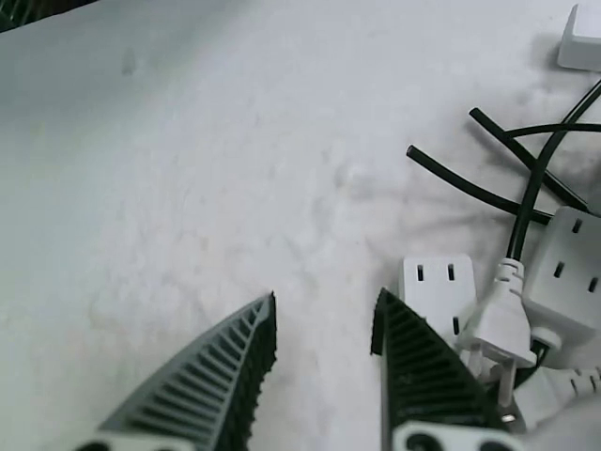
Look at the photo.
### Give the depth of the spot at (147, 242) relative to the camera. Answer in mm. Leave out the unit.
212

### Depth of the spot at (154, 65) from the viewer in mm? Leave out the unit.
274

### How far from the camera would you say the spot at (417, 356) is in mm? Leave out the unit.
101

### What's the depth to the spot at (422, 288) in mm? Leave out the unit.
160

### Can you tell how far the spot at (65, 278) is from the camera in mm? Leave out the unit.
214

